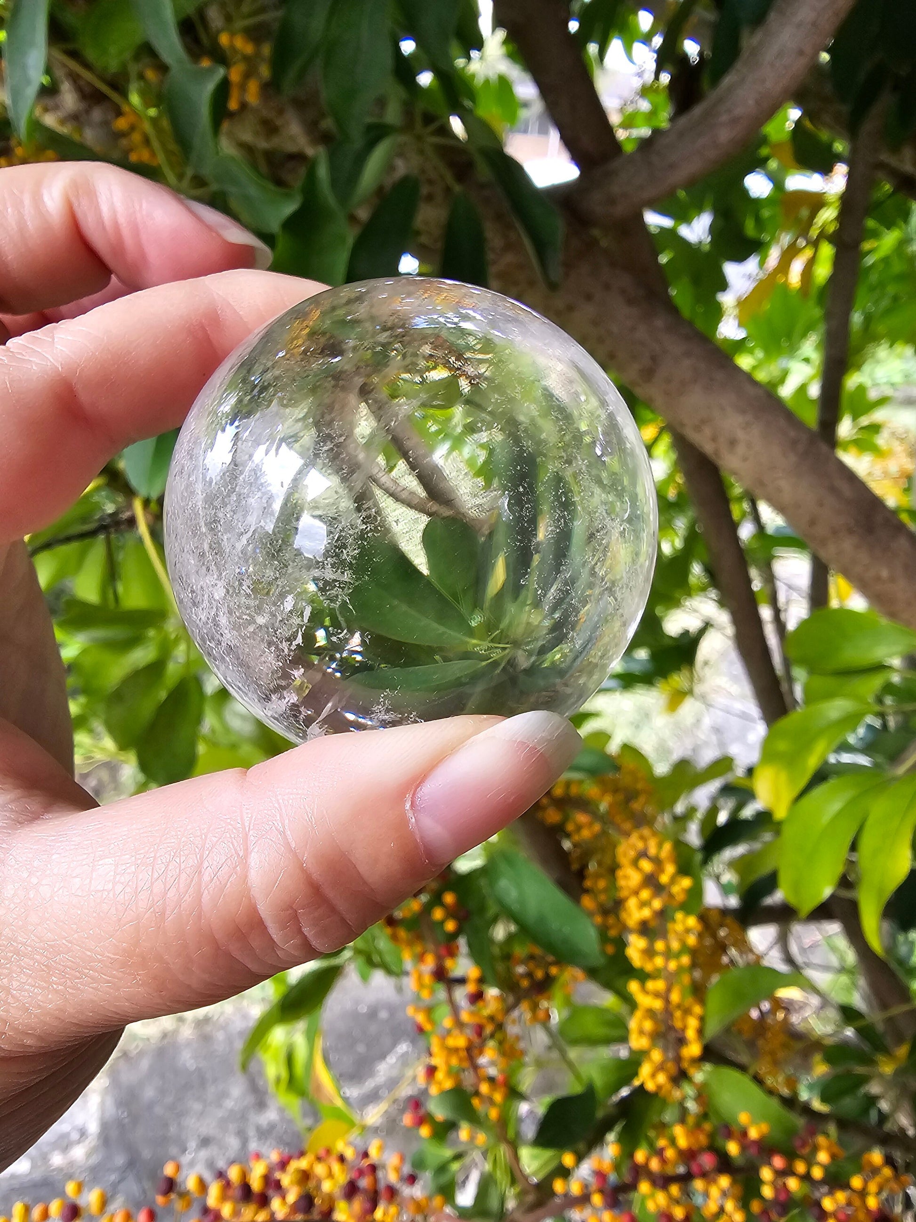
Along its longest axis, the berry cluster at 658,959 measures 75 mm.
